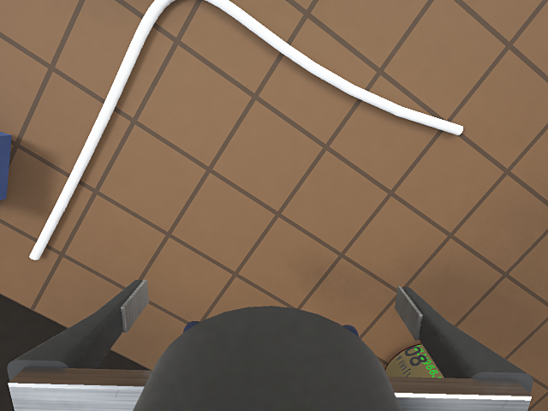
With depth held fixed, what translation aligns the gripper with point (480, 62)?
The lateral and vertical move bringing the gripper in line with point (480, 62) is 130 millimeters to the right and 102 millimeters up.
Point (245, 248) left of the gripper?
Yes
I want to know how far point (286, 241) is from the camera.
The estimated depth of point (286, 241) from the camera is 228 millimeters.
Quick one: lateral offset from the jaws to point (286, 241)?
To line the gripper up with point (286, 241), it needs to move 9 millimeters to the right.
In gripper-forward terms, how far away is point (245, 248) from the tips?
The approach-axis offset between the TCP and point (245, 248) is 102 millimeters.
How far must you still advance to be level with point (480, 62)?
Depth-wise, along the approach, point (480, 62) lies in front of the fingers by 103 millimeters.
